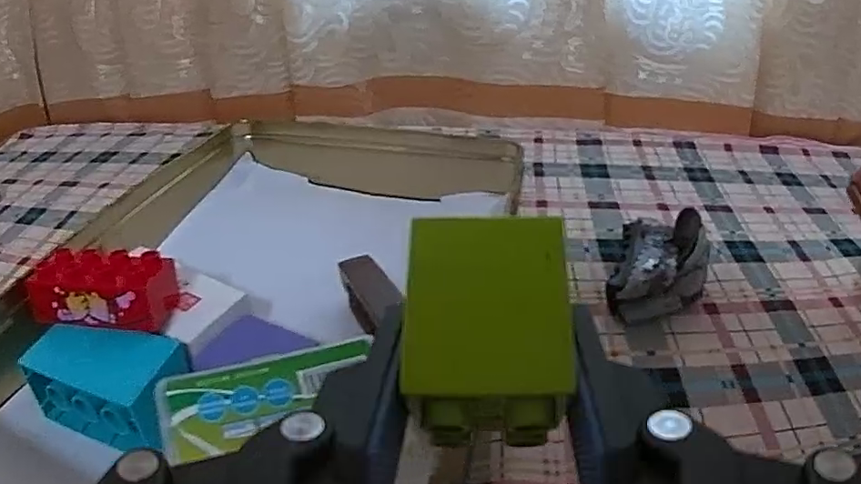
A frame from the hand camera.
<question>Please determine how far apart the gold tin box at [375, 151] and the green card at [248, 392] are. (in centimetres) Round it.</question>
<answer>Approximately 21 cm.</answer>
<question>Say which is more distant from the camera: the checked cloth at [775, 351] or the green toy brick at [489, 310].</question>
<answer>The checked cloth.</answer>
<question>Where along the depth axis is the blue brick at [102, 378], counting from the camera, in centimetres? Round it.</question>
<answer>Approximately 15 cm.</answer>
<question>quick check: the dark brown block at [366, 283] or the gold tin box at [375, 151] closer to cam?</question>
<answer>The dark brown block.</answer>
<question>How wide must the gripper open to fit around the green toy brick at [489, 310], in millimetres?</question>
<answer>Approximately 31 mm.</answer>
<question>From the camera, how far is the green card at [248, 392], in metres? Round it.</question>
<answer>Approximately 0.15 m.</answer>
